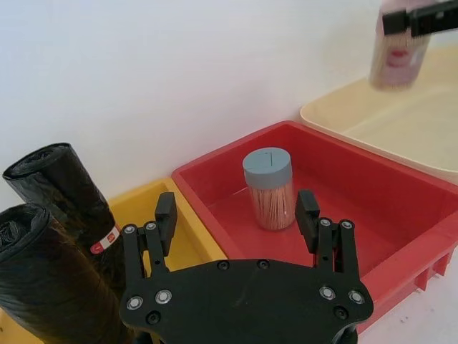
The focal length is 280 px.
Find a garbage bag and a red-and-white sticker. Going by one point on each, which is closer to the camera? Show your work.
Garbage bag: pixel (43, 287), depth ≈ 14.0 cm
Red-and-white sticker: pixel (106, 241), depth ≈ 25.5 cm
Compare the depths: 14.0 < 25.5
Closer: garbage bag
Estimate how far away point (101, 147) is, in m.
0.302
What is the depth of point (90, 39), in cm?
26.4
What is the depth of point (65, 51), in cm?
25.6
